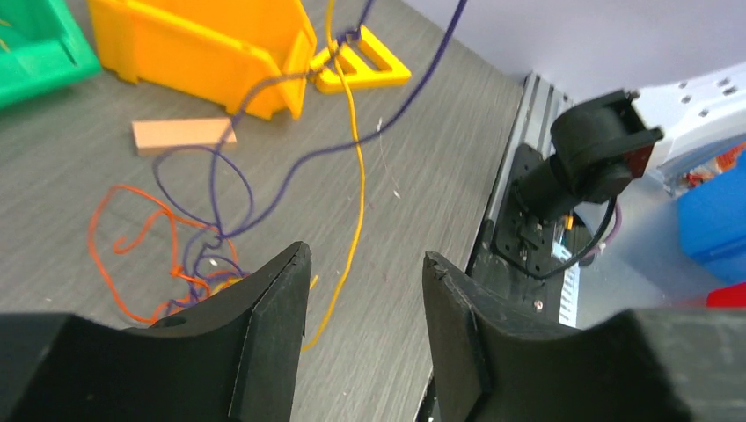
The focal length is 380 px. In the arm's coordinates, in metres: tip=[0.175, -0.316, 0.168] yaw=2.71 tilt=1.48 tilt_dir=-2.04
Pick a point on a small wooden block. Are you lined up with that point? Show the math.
Small wooden block: at (162, 135)
Where the gripper would land if it went straight down: (284, 354)
Offset right in the picture ≈ -0.122 m
Offset up in the picture ≈ 0.153 m
Picture right, in the arm's axes = (cos(yaw), sin(yaw)) = (cos(2.71), sin(2.71)) = (-0.908, 0.418)
Picture up, in the arm's axes = (-sin(yaw), cos(yaw)) = (-0.418, -0.908)
Move = offset right × picture right + offset up × picture up = -0.122 × (-0.908, 0.418) + 0.153 × (-0.418, -0.908) = (0.047, -0.190) m
Target = tip + move = (0.175, -0.316) + (0.047, -0.190) = (0.222, -0.506) m
Length of the move = √(0.047² + (-0.190)²) = 0.196 m
Lined up (within 0.02 m)? 0.196 ≥ 0.02, so no
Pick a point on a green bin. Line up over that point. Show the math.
Green bin: at (47, 57)
Where the gripper would land if it went straight down: (284, 354)
Offset right in the picture ≈ -0.199 m
Offset up in the picture ≈ 0.171 m
Picture right, in the arm's axes = (cos(yaw), sin(yaw)) = (cos(2.71), sin(2.71)) = (-0.908, 0.418)
Picture up, in the arm's axes = (-sin(yaw), cos(yaw)) = (-0.418, -0.908)
Move = offset right × picture right + offset up × picture up = -0.199 × (-0.908, 0.418) + 0.171 × (-0.418, -0.908) = (0.109, -0.238) m
Target = tip + move = (0.175, -0.316) + (0.109, -0.238) = (0.284, -0.554) m
Length of the move = √(0.109² + (-0.238)²) = 0.262 m
Lined up before moving (within 0.02 m)? 0.262 ≥ 0.02, so no
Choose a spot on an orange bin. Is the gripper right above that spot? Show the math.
Orange bin: at (203, 47)
Where the gripper would land if it went straight down: (284, 354)
Offset right in the picture ≈ -0.105 m
Offset up in the picture ≈ 0.207 m
Picture right, in the arm's axes = (cos(yaw), sin(yaw)) = (cos(2.71), sin(2.71)) = (-0.908, 0.418)
Picture up, in the arm's axes = (-sin(yaw), cos(yaw)) = (-0.418, -0.908)
Move = offset right × picture right + offset up × picture up = -0.105 × (-0.908, 0.418) + 0.207 × (-0.418, -0.908) = (0.009, -0.232) m
Target = tip + move = (0.175, -0.316) + (0.009, -0.232) = (0.184, -0.548) m
Length of the move = √(0.009² + (-0.232)²) = 0.232 m
Lined up (within 0.02 m)? 0.232 ≥ 0.02, so no
